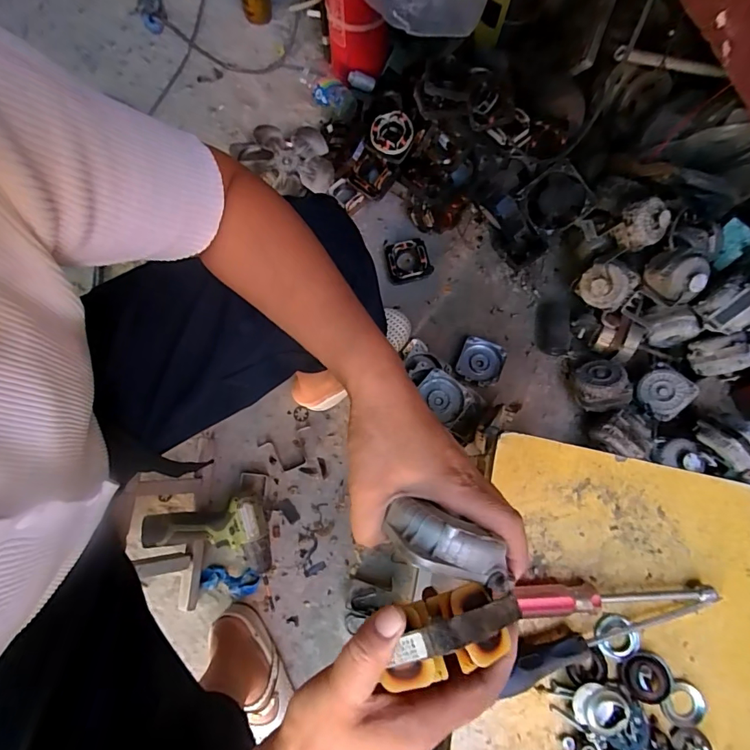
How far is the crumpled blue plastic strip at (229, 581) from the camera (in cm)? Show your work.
Edges: (200, 578), (258, 585)
Real size ≈ 10.4 cm
Size in the image = sqrt((258 - 200)^2 + (585 - 578)^2) = 58 px
Focal length ≈ 440 px
Distance from the camera = focal length * real size / size in the image = 440 * 10.4 / 58 = 78.9 cm
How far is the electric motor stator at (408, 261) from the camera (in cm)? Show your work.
Edges: (386, 266), (429, 257)
Real size ≈ 9.1 cm
Size in the image = sqrt((429 - 386)^2 + (266 - 257)^2) = 44 px
Distance from the camera = focal length * real size / size in the image = 440 * 9.1 / 44 = 91.0 cm
